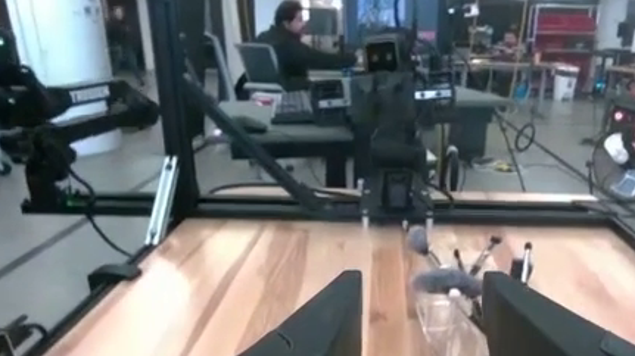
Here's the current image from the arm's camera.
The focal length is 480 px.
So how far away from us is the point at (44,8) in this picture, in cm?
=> Maybe 383.2 centimeters.
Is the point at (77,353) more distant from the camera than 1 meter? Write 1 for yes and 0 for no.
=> 0
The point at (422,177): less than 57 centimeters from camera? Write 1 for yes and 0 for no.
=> 0
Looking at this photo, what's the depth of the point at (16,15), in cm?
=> It's 383.5 centimeters away.
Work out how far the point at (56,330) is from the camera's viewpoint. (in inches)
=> It's about 20.8 inches away.
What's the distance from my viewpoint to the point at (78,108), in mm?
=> Its depth is about 798 millimeters.
